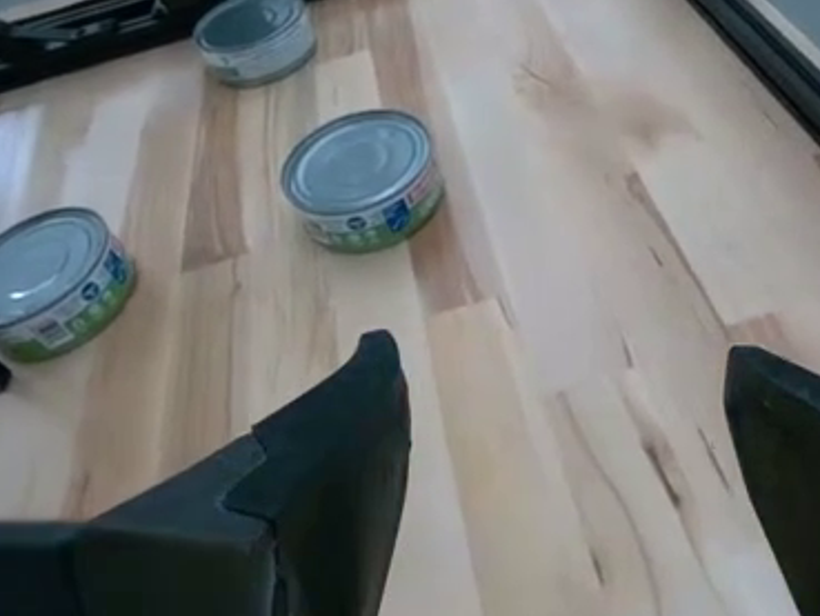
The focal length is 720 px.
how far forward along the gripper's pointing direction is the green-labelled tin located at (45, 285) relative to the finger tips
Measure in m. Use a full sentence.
For the fingertips to be even with the green-labelled tin located at (45, 285), the arm must advance 0.248 meters.
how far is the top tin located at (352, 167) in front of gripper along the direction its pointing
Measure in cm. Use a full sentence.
The approach-axis offset between the TCP and the top tin located at (352, 167) is 29.0 centimeters.
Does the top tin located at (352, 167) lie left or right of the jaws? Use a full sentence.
To line up with the top tin located at (352, 167), the gripper must shift left.
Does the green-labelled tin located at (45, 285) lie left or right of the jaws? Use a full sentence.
Relative to the gripper, the green-labelled tin located at (45, 285) is on the left.
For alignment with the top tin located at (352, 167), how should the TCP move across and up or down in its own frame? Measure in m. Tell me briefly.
Go 0.096 meters left and 0.041 meters down.
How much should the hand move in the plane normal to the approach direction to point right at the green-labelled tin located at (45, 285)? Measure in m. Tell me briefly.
Move the gripper 0.253 meters left and 0.093 meters down.
